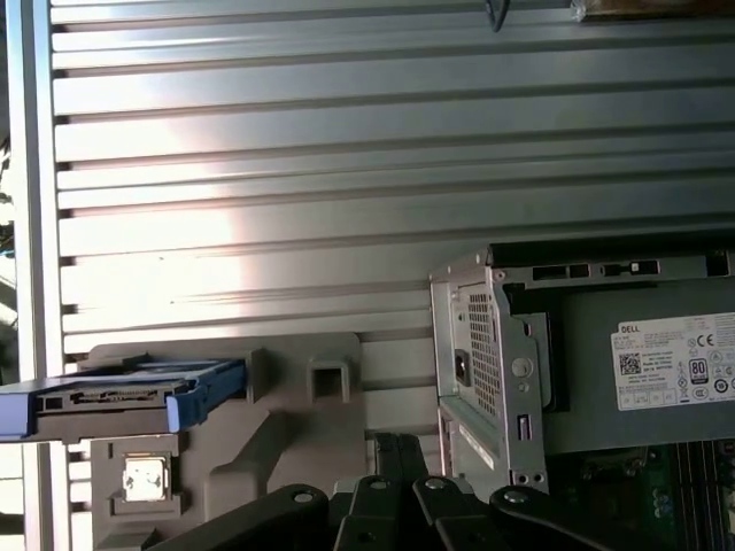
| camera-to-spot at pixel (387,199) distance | 0.381 m |
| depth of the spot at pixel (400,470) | 0.127 m |
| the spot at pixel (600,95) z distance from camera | 0.389 m |
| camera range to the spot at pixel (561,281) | 0.210 m |
